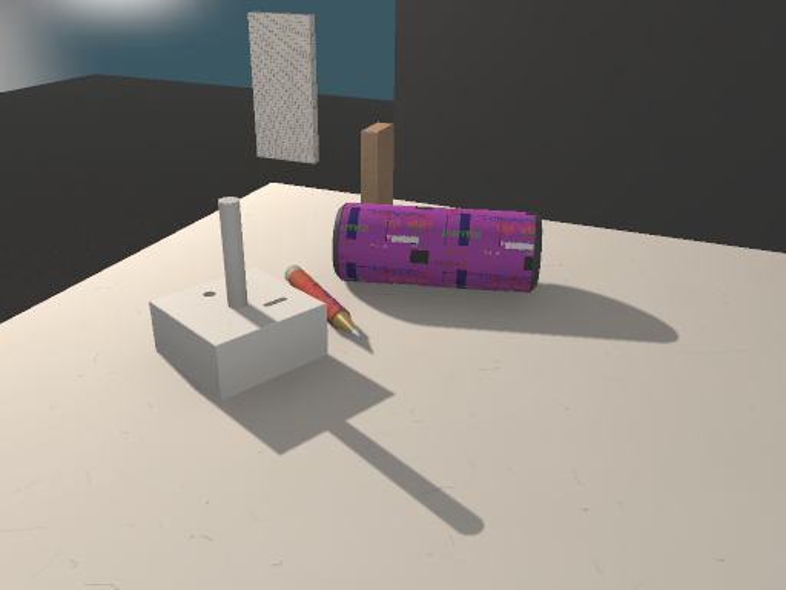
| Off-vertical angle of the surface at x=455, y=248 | 22 deg |
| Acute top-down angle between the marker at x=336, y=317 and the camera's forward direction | 30 deg |
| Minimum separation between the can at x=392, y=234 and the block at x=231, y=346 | 6 centimeters |
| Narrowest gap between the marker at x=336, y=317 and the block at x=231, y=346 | 2 centimeters |
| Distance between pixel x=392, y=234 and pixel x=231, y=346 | 15 centimeters |
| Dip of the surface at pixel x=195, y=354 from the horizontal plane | 90 deg |
